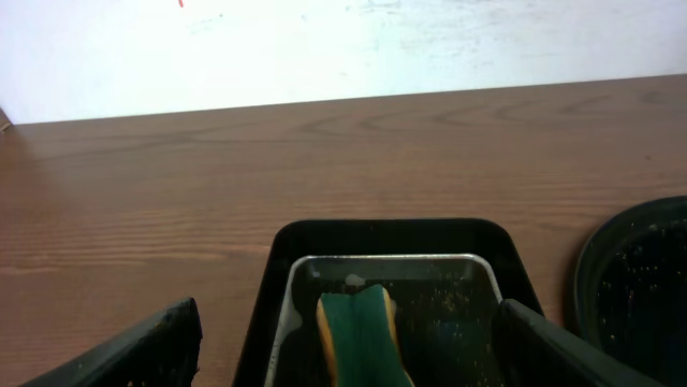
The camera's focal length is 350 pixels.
Euclidean distance to the sponge from fingertips (mm)	145
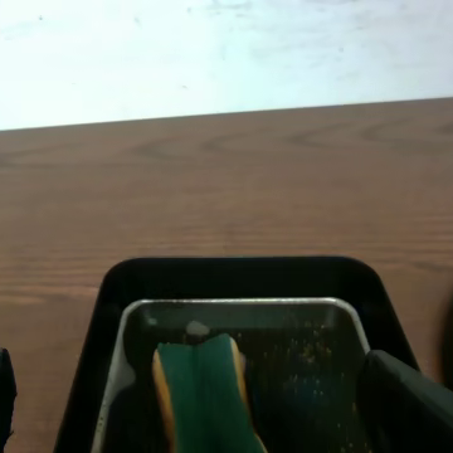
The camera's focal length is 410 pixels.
Euclidean distance to the sponge from fingertips (mm)	147
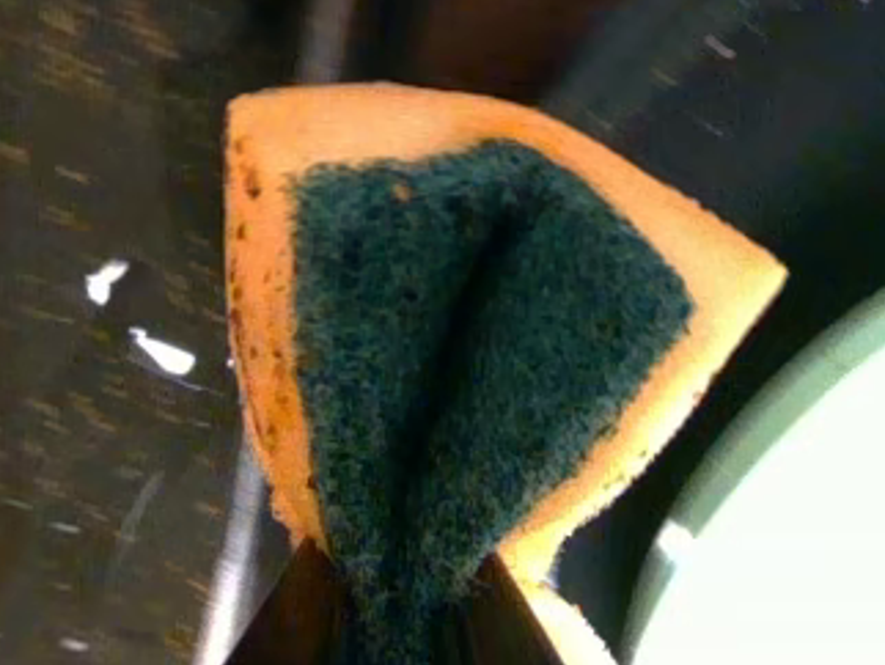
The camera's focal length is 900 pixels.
Euclidean distance to the sponge from fingertips (mm)	33
